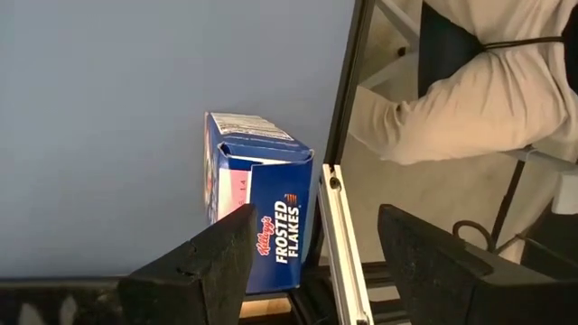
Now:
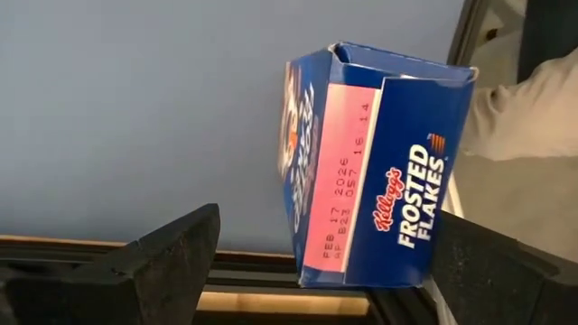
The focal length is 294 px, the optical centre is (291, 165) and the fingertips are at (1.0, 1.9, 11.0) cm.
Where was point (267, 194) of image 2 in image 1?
[197, 221]
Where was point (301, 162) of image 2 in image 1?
[213, 206]
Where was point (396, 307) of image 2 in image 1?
[308, 301]
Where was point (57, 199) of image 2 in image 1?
out of view
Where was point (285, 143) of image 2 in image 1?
[206, 184]
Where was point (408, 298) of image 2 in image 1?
[316, 293]
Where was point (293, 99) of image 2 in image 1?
[209, 152]
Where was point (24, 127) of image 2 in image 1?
out of view
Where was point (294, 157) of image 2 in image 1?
[210, 200]
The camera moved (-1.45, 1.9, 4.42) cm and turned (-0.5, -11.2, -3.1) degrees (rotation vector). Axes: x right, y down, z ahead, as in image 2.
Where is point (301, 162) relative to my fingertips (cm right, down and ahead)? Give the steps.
In image 1: (213, 206)
Lens distortion: small
Without the rotation = (213, 206) rotated by (0.5, 11.2, 3.1) degrees = (270, 199)
Disparity in y = 199 - 162 = 37 px
Pixels from centre = 199 - 165 = 34 px
Depth = (focal length * move down - pixels from centre * move ahead) / disparity = (294 * 1.9 - 34 * 4.42) / 37 = (558.6 - 150.28) / 37 = 408.32 / 37 = 11.0 cm
Right of the camera = (x - centre x) * depth / focal length = (301 - 291) * 11.0 / 294 = 0.4 cm
Down from the camera = (y - centre y) * depth / focal length = (162 - 165) * 11.0 / 294 = -0.1 cm
From the fingertips = (right, down, depth) - fingertips = (0.4, -0.1, 11.0) - (1.0, 1.9, 11.0) = (-0.6, -2.0, 0.0) cm
Between the fingers? no
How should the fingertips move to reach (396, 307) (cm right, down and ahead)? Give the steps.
In image 1: (308, 301)
Lens distortion: small
Without the rotation = (308, 301) rotated by (0.5, 11.2, 3.1) degrees = (359, 304)
Disparity in x = 359 - 396 = -37 px
Pixels from centre = 359 - 291 = 68 px
Depth = (focal length * move right - pixels from centre * move ahead) / disparity = (294 * (-1.45) - 68 * 4.42) / (-37) = (-426.3 - 300.56) / (-37) = -726.86 / (-37) = 19.6 cm
Right of the camera ~ 7.1 cm
Down from the camera ~ 9.6 cm
From the fingertips = (right, down, depth) - fingertips = (7.1, 9.6, 19.6) - (1.0, 1.9, 11.0) = (6.1, 7.7, 8.6) cm
Between the fingers? no
